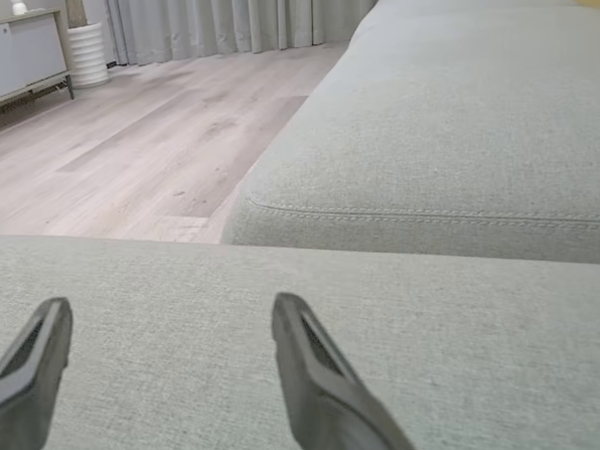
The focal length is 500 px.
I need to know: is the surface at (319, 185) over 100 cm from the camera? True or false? False
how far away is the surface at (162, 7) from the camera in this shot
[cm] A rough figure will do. 345 cm, roughly.
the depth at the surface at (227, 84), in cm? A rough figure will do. Looks like 264 cm.
